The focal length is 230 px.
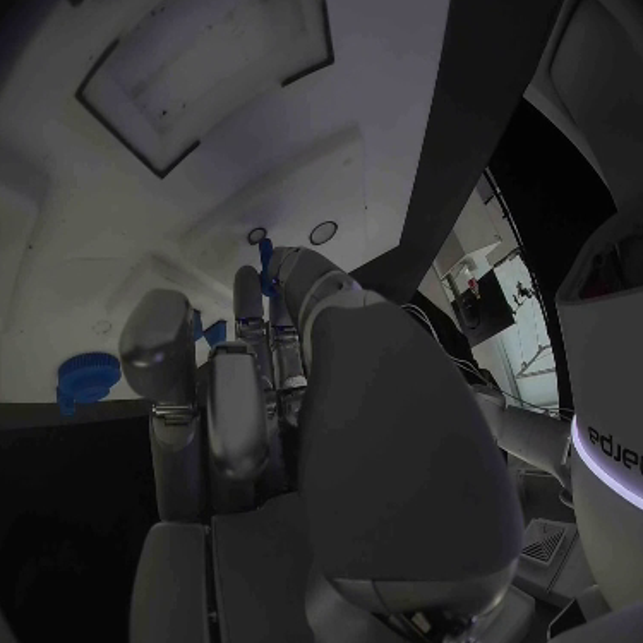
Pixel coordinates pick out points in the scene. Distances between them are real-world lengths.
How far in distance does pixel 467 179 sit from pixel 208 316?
27.3cm

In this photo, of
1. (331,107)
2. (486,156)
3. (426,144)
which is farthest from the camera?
(486,156)

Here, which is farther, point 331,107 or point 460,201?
point 460,201

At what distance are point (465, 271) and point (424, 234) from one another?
1.516 m

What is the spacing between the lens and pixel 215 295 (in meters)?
0.169

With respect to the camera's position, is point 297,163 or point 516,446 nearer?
point 297,163

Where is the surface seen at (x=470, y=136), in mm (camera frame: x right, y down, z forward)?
(118, -124, 143)

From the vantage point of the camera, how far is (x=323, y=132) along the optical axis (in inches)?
4.01

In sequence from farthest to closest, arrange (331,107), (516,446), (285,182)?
(516,446), (285,182), (331,107)

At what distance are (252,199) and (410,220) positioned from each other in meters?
0.175

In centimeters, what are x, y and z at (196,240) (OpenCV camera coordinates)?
(-7.0, -3.8, 11.7)

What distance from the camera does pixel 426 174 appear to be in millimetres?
167

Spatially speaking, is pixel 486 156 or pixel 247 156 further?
pixel 486 156

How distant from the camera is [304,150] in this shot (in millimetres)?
105

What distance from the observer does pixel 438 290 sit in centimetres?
137.9

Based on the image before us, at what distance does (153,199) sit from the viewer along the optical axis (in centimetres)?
8.6

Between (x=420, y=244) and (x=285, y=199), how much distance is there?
9.26 inches

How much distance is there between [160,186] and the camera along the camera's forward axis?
8.4 centimetres

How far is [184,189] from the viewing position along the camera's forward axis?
3.65 inches

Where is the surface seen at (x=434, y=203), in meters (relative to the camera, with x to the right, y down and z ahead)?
(0.117, -0.102, 0.215)

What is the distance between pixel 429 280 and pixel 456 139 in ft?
4.567

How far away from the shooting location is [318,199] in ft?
0.443

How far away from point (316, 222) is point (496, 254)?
3046 millimetres
